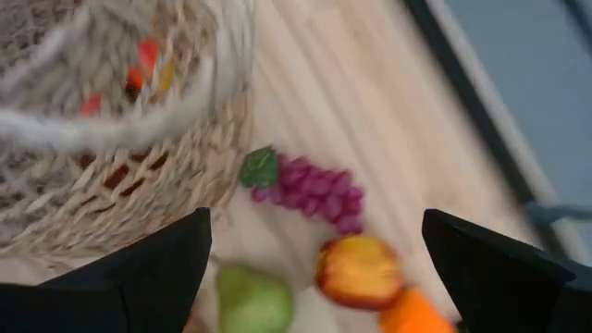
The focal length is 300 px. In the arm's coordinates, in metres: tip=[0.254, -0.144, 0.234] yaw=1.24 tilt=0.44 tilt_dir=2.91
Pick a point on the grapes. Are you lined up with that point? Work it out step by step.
Grapes: at (309, 191)
Going straight down, the gripper lands at: (313, 200)
Error right in the image ≈ -0.005 m
Error up in the image ≈ 0.009 m
Image right, in the arm's axes = (cos(yaw), sin(yaw)) = (cos(1.24), sin(1.24)) = (0.325, 0.946)
Image up, in the arm's axes = (-sin(yaw), cos(yaw)) = (-0.946, 0.325)
Move = error right × image right + error up × image up = -0.005 × (0.325, 0.946) + 0.009 × (-0.946, 0.325) = (-0.010, -0.002) m
Goal = tip + move = (0.254, -0.144) + (-0.010, -0.002) = (0.244, -0.146) m
Distance to move = √((-0.010)² + (-0.002)²) = 0.010 m
Lined up (within 0.02 m)? 0.010 < 0.02, so yes
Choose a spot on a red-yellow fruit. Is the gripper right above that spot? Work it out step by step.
Red-yellow fruit: at (359, 271)
Going straight down, the gripper lands at: (313, 200)
Error right in the image ≈ 0.043 m
Error up in the image ≈ -0.067 m
Image right, in the arm's axes = (cos(yaw), sin(yaw)) = (cos(1.24), sin(1.24)) = (0.325, 0.946)
Image up, in the arm's axes = (-sin(yaw), cos(yaw)) = (-0.946, 0.325)
Move = error right × image right + error up × image up = 0.043 × (0.325, 0.946) + (-0.067) × (-0.946, 0.325) = (0.077, 0.019) m
Goal = tip + move = (0.254, -0.144) + (0.077, 0.019) = (0.331, -0.125) m
Distance to move = √(0.077² + 0.019²) = 0.079 m
Lined up (within 0.02 m)? 0.079 ≥ 0.02, so no
